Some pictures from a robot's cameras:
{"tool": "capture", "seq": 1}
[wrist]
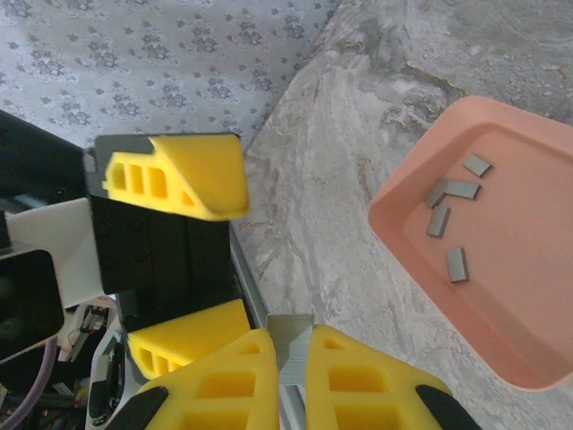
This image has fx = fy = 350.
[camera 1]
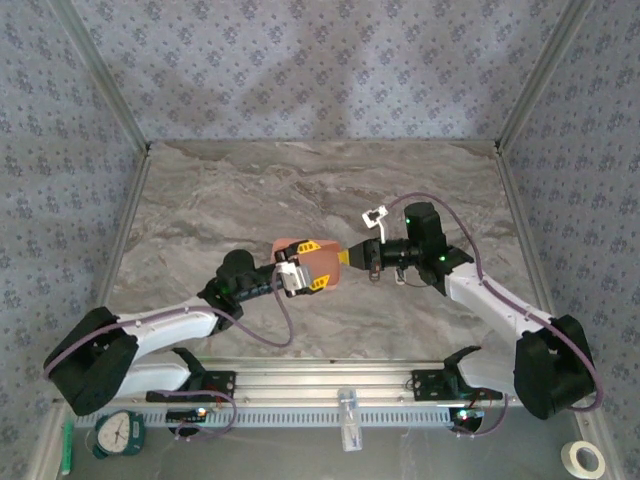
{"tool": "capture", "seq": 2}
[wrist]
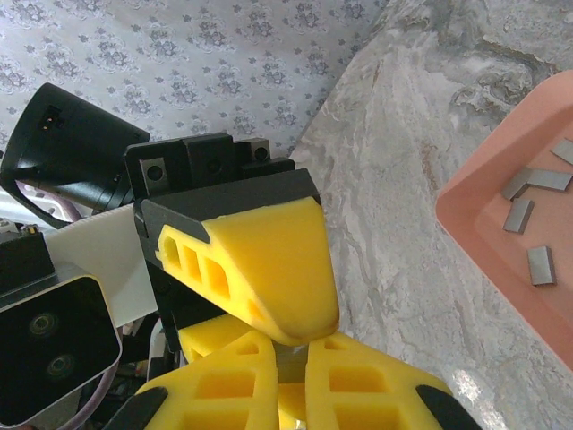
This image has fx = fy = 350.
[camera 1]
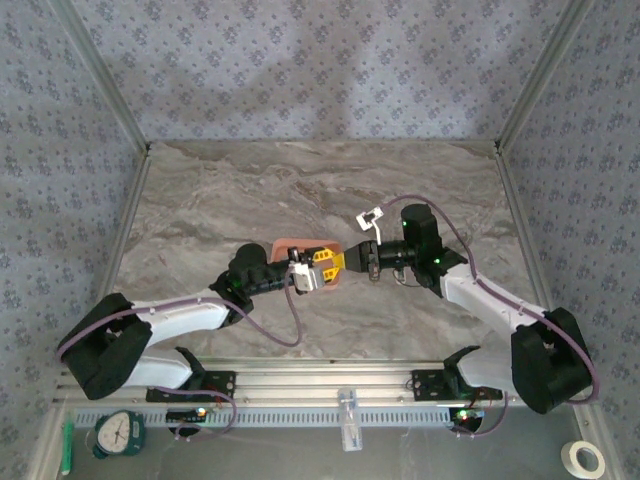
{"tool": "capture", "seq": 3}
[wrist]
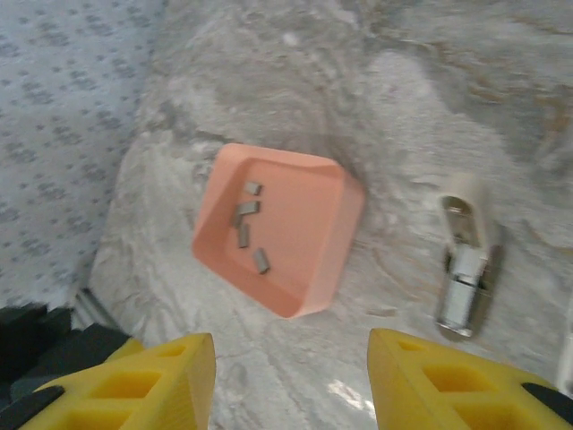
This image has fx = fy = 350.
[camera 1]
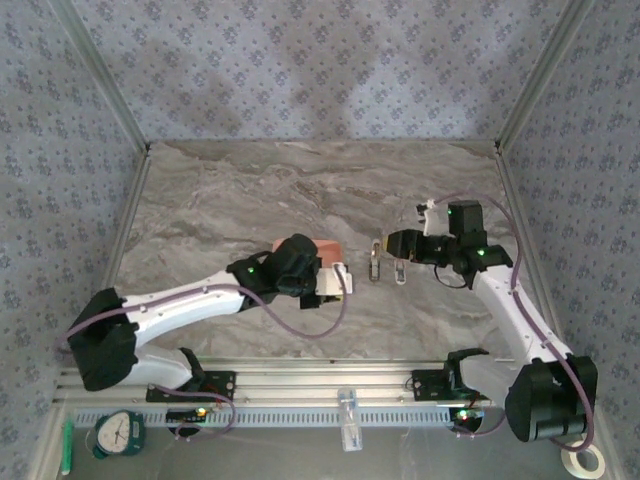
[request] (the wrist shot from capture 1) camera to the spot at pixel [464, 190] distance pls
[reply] 28.1 cm, roughly.
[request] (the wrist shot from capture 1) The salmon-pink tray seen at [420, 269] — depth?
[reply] 27.1 cm, roughly.
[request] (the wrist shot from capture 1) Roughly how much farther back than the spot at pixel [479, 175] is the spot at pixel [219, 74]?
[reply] My estimate is 39.0 cm.
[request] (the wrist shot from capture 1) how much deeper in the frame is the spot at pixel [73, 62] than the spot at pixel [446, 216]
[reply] Just about 28.7 cm.
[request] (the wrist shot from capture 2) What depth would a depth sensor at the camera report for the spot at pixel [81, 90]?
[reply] About 60.8 cm from the camera.
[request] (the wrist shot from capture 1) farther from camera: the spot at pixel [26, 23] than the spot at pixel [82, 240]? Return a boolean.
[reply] True
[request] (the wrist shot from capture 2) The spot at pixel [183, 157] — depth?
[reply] Looks like 14.3 cm.
